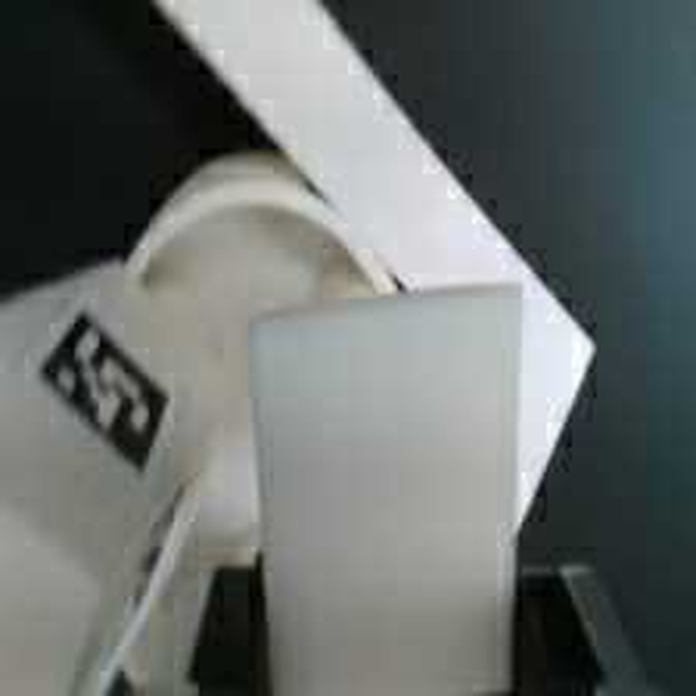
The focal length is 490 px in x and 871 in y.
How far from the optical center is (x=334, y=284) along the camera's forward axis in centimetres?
14.2

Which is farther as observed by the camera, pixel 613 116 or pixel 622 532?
pixel 622 532

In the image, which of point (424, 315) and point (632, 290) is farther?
point (632, 290)

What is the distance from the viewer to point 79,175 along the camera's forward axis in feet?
0.482

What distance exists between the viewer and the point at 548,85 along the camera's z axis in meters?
0.155

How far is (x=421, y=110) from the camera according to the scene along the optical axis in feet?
0.502

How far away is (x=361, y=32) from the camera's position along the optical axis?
14.7 centimetres

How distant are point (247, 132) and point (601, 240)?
0.390ft

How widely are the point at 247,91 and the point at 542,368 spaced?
3.60 inches

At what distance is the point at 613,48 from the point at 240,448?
13.8cm

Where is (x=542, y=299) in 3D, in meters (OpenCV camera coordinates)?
(0.053, -0.007, 0.138)

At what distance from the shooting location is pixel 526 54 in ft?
0.501

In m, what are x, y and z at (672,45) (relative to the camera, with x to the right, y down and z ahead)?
(0.102, -0.053, 0.156)

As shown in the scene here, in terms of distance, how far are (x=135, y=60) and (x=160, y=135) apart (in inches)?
0.51

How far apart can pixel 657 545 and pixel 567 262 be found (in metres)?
0.081

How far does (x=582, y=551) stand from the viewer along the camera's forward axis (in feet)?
0.625

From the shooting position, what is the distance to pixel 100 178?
148mm

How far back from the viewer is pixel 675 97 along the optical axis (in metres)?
0.160

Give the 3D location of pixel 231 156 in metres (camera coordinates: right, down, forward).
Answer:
(-0.037, -0.032, 0.148)

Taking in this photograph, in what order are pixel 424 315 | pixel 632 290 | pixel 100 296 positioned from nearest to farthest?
pixel 424 315 < pixel 100 296 < pixel 632 290

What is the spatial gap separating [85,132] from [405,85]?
95mm

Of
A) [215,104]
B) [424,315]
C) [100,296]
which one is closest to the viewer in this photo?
[424,315]

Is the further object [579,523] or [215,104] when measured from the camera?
[579,523]
